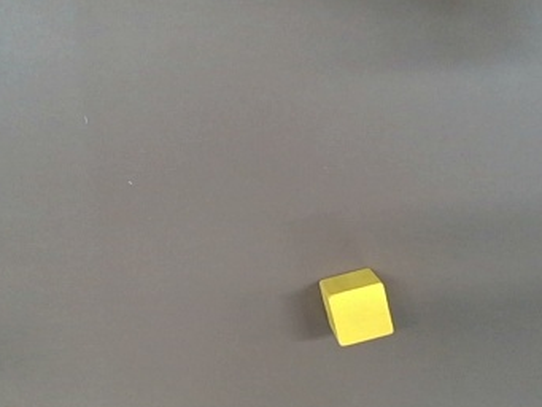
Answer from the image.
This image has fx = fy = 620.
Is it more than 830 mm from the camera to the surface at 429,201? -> No.
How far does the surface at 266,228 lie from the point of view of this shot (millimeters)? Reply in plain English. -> Roughly 563 mm.
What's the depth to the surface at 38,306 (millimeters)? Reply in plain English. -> Depth: 558 mm.
